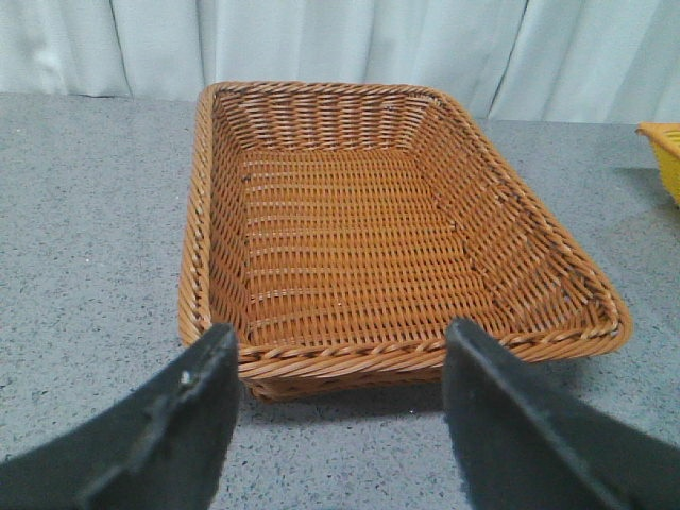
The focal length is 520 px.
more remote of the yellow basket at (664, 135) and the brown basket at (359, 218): yellow basket
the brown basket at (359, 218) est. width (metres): 0.241
